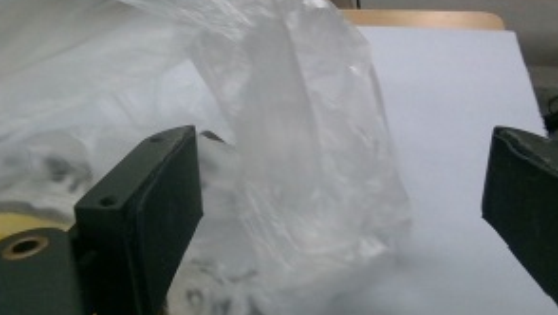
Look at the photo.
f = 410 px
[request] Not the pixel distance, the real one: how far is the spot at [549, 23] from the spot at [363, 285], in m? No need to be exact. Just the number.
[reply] 2.24
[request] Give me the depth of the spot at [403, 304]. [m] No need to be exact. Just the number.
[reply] 0.18
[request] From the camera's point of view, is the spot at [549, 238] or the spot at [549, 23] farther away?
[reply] spot at [549, 23]
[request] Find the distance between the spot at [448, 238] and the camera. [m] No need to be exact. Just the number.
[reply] 0.20
